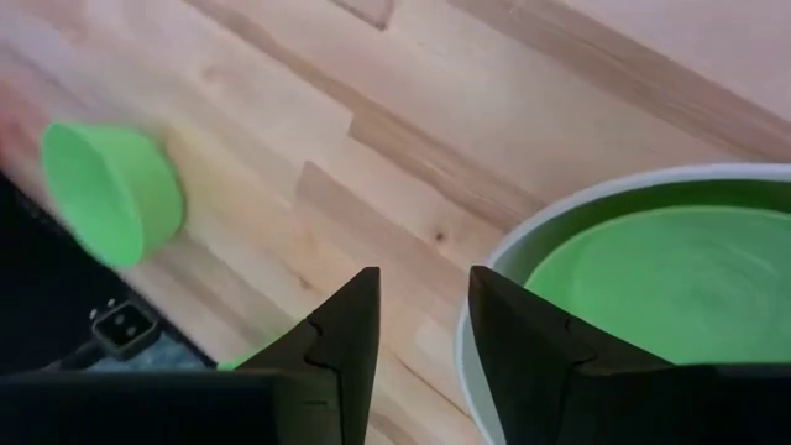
Depth-wise, along the approach, the bright green round plastic bowl seen at (136, 203) lies in front of the fingers by 6.5 in.
The lateral offset of the bright green round plastic bowl seen at (136, 203) from the gripper fingertips is 7.4 in to the left.
